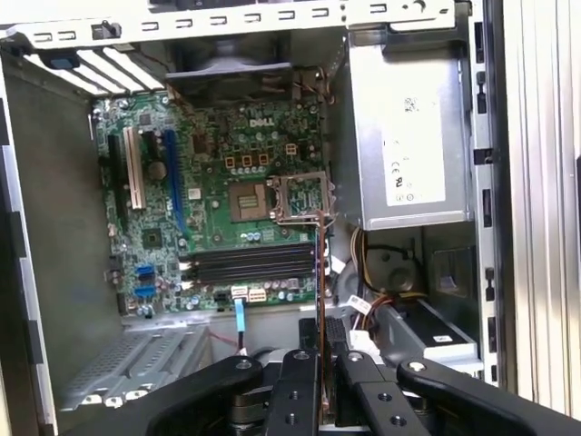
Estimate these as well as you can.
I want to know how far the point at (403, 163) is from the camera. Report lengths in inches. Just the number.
10.0
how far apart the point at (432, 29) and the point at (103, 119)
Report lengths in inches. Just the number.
13.1
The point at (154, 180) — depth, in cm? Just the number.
39.0
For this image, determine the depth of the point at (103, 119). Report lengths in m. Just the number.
0.385
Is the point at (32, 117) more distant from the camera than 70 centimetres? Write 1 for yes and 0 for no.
0
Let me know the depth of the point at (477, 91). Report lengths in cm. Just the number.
24.1
